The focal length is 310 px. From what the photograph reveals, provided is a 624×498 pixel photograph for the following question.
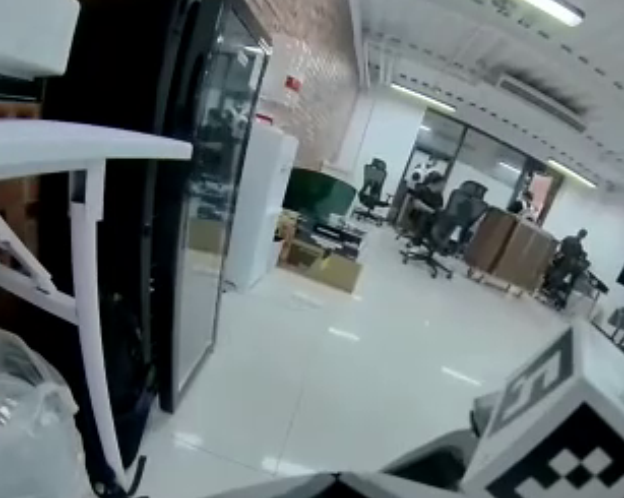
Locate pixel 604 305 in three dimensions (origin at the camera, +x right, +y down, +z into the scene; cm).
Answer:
(472.9, 64.2, 373.2)

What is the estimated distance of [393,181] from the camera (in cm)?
489.1

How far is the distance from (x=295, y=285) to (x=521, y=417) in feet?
6.229

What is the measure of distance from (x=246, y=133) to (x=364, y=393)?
1.042 metres

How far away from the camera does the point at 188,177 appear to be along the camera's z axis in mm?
621

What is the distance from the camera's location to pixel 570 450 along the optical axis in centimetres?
6.7

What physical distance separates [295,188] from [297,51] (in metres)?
1.417

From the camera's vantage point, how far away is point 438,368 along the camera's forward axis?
4.944 ft

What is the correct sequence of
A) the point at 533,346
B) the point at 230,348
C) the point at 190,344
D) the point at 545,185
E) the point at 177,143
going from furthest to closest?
the point at 545,185
the point at 533,346
the point at 230,348
the point at 190,344
the point at 177,143

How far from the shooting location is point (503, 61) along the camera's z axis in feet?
11.099

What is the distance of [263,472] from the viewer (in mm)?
686

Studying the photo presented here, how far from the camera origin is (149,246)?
67.4 cm

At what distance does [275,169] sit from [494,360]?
185.2 centimetres

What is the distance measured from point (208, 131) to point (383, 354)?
1.299 metres

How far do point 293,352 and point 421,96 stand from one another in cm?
474.7

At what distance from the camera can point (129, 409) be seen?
0.606 m

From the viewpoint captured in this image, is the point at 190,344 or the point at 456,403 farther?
the point at 456,403

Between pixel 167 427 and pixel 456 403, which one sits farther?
pixel 456 403

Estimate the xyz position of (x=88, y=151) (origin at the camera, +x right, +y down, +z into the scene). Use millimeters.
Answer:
(-157, -76, 197)

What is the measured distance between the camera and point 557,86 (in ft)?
10.495

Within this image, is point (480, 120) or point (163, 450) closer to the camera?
point (163, 450)

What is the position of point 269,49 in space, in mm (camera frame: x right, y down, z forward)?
(-121, -568, 837)

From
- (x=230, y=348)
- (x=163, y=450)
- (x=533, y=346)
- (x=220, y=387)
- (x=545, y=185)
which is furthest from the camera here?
(x=545, y=185)
